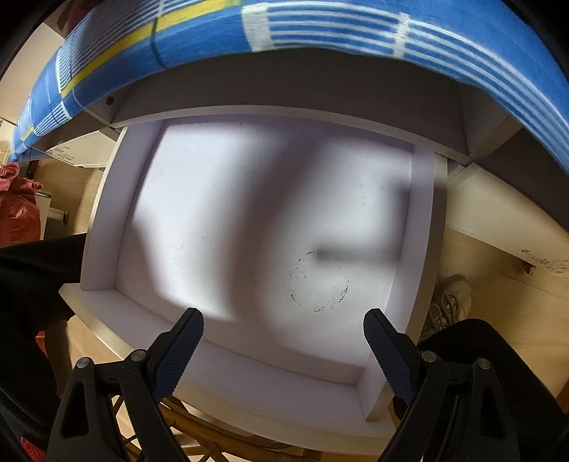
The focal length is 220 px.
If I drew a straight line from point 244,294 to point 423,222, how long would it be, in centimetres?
21.5 centimetres
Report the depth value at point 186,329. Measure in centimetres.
9.1 centimetres
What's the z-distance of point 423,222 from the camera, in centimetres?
17.4 centimetres
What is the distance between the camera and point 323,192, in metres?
0.257 metres
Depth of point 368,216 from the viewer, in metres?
0.244 metres
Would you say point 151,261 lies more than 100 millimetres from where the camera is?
Yes
